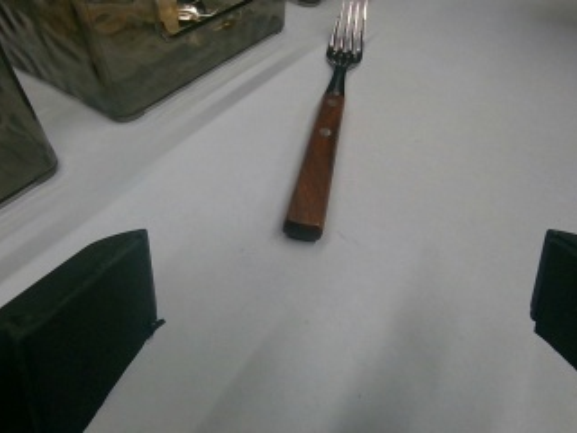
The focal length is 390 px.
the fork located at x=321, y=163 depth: 18 cm.
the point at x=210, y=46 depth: 23 cm.
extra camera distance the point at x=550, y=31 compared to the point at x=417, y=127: 9 cm.
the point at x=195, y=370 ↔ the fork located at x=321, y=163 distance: 10 cm.
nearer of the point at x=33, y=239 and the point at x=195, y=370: The point at x=195, y=370.
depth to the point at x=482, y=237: 17 cm.
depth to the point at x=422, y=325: 14 cm.
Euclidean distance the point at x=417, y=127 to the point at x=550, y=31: 20 cm.
